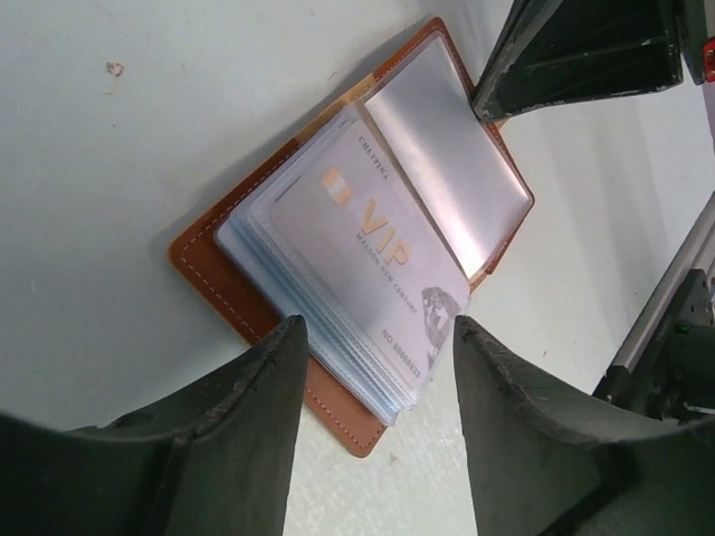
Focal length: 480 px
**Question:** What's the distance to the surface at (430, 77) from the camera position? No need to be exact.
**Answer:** 202 millimeters

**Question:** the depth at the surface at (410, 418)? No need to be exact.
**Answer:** 197 millimeters

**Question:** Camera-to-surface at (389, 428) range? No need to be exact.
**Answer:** 189 millimeters

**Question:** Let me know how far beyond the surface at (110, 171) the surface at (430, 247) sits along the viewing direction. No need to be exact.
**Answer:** 54 millimeters

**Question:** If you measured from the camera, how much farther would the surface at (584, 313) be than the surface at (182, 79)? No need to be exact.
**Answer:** 149 millimeters

